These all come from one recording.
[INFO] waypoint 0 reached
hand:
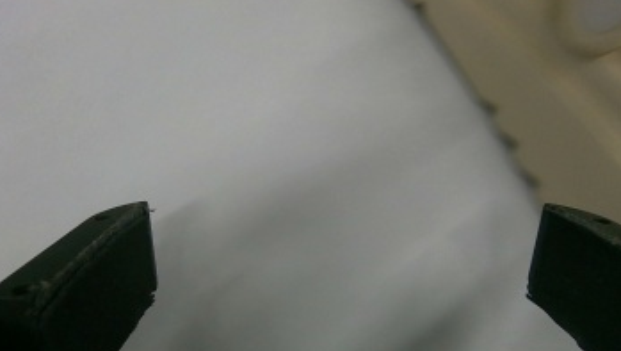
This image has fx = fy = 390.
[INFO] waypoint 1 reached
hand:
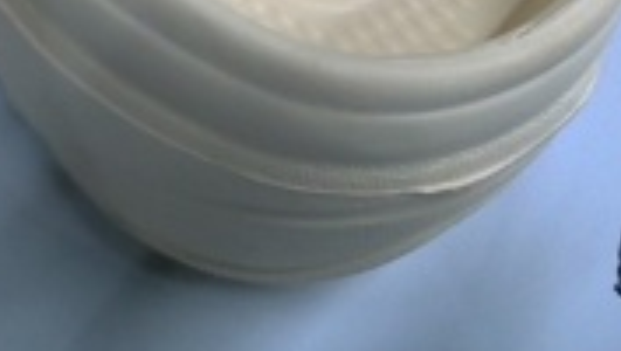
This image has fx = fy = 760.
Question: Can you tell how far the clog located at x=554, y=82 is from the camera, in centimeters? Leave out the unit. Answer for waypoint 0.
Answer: 12.9

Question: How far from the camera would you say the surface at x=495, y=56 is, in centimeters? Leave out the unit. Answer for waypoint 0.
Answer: 14.7

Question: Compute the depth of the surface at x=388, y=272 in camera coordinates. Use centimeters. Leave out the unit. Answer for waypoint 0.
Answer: 12.5

